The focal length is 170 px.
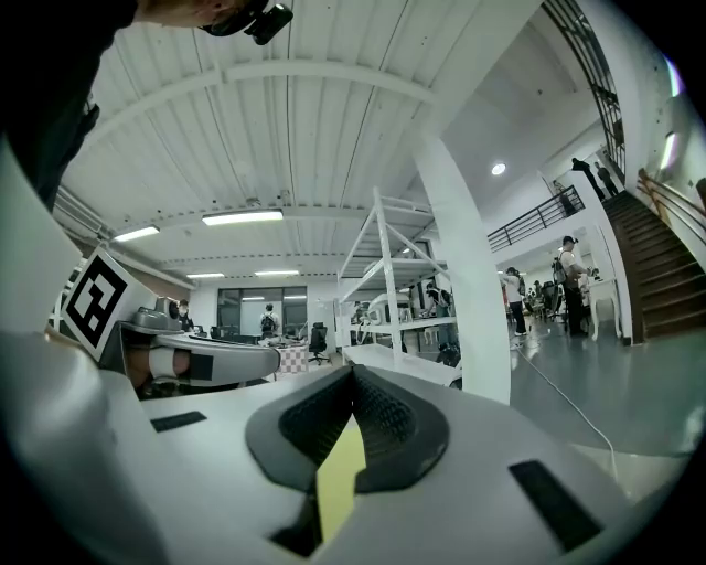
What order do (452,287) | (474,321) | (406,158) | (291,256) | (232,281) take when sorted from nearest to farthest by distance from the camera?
(474,321) < (452,287) < (406,158) < (291,256) < (232,281)

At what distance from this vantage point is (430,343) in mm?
3653

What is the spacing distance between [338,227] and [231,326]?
468.3 cm

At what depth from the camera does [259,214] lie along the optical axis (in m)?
1.925

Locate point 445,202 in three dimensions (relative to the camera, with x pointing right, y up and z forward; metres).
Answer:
(0.632, 0.557, 1.006)

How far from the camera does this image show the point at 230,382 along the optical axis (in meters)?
0.100

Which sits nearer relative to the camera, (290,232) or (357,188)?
(357,188)

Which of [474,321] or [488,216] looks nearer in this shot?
[474,321]

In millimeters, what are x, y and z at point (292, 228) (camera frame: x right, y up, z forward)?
(-1159, 1025, 2986)

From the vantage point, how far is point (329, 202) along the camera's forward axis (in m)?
2.396

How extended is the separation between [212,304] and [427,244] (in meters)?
8.208

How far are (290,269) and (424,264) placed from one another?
4.057 metres

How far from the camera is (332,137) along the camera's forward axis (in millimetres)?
1378

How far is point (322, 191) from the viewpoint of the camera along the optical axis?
214.6 centimetres

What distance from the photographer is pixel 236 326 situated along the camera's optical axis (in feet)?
15.302

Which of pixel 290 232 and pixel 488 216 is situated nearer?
pixel 290 232

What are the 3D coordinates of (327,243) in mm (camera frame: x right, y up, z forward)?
(-607, 897, 3698)

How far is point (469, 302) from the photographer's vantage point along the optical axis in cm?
86.1

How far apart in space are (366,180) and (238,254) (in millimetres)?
3544

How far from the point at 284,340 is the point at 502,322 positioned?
252.5 cm

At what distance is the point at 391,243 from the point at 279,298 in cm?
439.7

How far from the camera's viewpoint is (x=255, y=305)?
4.870 m

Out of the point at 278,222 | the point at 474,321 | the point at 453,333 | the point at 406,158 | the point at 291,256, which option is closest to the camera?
the point at 474,321
